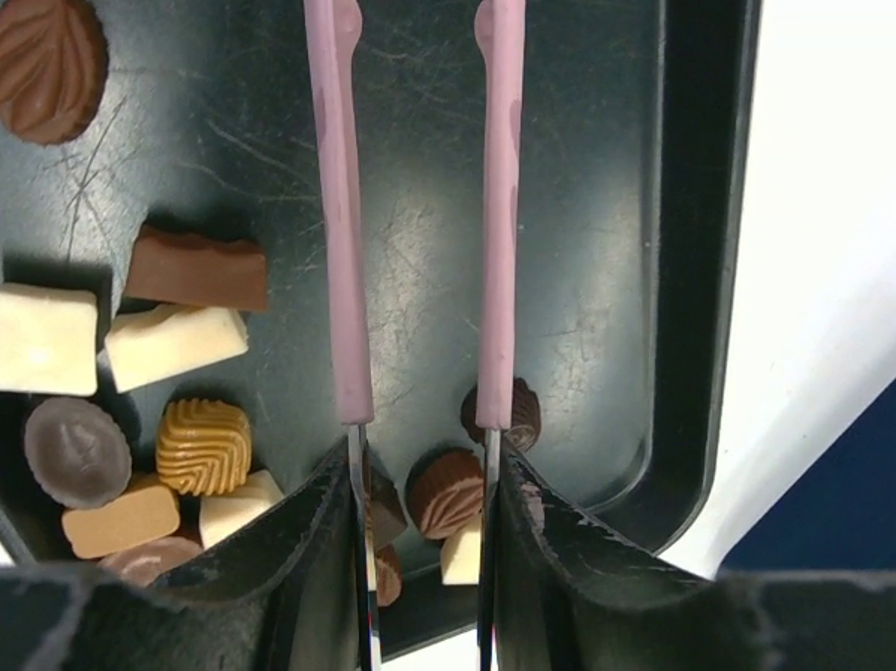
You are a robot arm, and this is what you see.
Quick check: the brown chocolate at pixel (193, 269) wider than 2 inches? Reply YES or NO.

NO

How long is it, the brown chocolate at pixel (193, 269) (inches)?

1.3

From the camera, how far is the cream-white chocolate at pixel (35, 322) (inches)?

6.4

